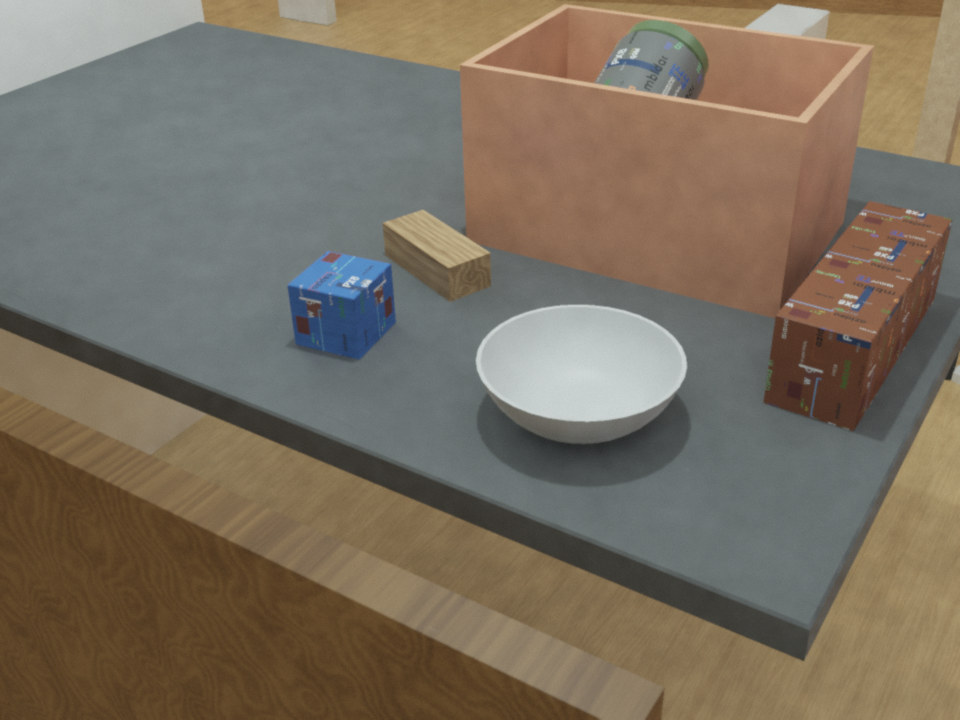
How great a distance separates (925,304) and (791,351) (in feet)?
0.615

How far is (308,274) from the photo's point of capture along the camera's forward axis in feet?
2.875

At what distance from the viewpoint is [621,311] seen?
0.832 m

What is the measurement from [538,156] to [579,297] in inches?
5.00

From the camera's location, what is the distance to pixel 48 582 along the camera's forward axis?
0.495 meters

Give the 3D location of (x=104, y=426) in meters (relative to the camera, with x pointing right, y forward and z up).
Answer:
(-0.589, 1.726, -0.104)

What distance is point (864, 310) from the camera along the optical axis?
0.770 m

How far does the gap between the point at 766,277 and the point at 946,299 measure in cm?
16.4

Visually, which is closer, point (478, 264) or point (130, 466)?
point (130, 466)

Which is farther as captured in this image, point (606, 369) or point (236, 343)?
point (236, 343)

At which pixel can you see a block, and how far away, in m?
[437, 255], 0.946 m

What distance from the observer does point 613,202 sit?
0.933 metres

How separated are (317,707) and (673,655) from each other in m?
1.111

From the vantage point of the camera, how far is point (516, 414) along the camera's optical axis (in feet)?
2.432

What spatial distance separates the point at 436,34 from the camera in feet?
12.108

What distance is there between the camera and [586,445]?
30.51 inches

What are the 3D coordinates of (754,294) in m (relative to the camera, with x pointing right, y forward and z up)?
(0.227, 0.908, 0.054)

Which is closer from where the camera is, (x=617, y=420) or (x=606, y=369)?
(x=617, y=420)
